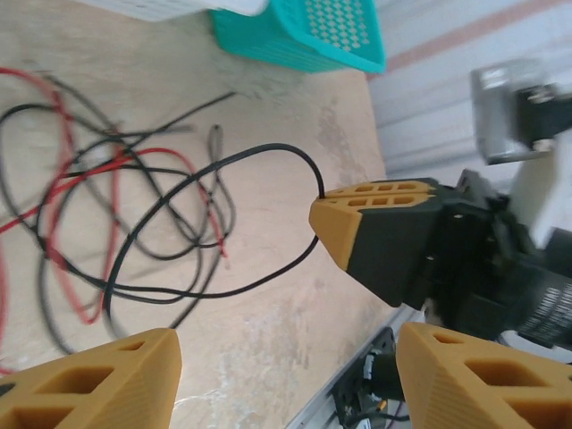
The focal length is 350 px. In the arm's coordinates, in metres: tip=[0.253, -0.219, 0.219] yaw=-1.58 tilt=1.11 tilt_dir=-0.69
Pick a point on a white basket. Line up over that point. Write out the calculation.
White basket: at (144, 12)
Where the gripper would land: (31, 328)
Offset right in the image ≈ 0.021 m
Offset up in the image ≈ 0.249 m
Image right, in the arm's axes = (cos(yaw), sin(yaw)) = (cos(-1.58), sin(-1.58)) = (-0.009, -1.000)
Image up, in the arm's axes = (-sin(yaw), cos(yaw)) = (1.000, -0.009)
Move = offset right × image right + offset up × image up = 0.021 × (-0.009, -1.000) + 0.249 × (1.000, -0.009) = (0.249, -0.023) m
Target = tip + move = (0.253, -0.219) + (0.249, -0.023) = (0.502, -0.242) m
Distance to move = √(0.249² + (-0.023)²) = 0.250 m
Lined up before the move (within 0.02 m)? 0.250 ≥ 0.02, so no
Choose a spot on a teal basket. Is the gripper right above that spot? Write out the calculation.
Teal basket: at (298, 31)
Where the gripper would land: (31, 328)
Offset right in the image ≈ 0.122 m
Offset up in the image ≈ 0.256 m
Image right, in the arm's axes = (cos(yaw), sin(yaw)) = (cos(-1.58), sin(-1.58)) = (-0.009, -1.000)
Image up, in the arm's axes = (-sin(yaw), cos(yaw)) = (1.000, -0.009)
Move = offset right × image right + offset up × image up = 0.122 × (-0.009, -1.000) + 0.256 × (1.000, -0.009) = (0.255, -0.124) m
Target = tip + move = (0.253, -0.219) + (0.255, -0.124) = (0.508, -0.343) m
Distance to move = √(0.255² + (-0.124)²) = 0.284 m
Lined up (within 0.02 m)? 0.284 ≥ 0.02, so no
